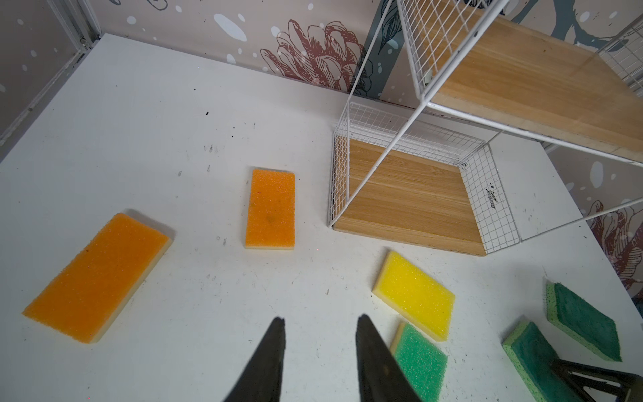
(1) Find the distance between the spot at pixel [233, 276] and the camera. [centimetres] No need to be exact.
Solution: 30 centimetres
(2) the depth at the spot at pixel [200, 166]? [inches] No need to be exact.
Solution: 14 inches
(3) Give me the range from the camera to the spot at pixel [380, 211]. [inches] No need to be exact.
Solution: 15 inches
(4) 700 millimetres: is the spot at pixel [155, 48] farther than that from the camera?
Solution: nope
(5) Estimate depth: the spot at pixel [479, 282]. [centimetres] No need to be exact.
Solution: 40 centimetres
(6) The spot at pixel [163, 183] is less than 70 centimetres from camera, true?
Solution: yep
